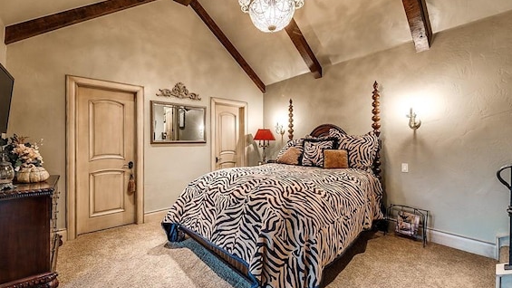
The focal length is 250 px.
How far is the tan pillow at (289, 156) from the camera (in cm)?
395.1
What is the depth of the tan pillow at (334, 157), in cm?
346.5
